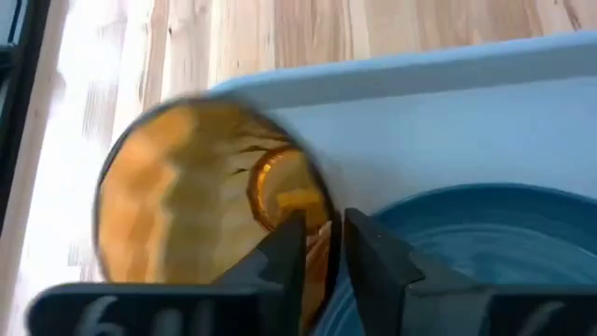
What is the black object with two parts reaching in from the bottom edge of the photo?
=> A robot gripper
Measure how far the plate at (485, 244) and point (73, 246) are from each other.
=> 0.307 m
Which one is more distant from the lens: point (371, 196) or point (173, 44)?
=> Point (173, 44)
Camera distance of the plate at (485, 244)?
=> 0.185 m
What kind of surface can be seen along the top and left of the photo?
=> Light wood
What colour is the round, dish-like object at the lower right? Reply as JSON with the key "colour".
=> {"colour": "blue"}
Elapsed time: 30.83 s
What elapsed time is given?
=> 30.83 s
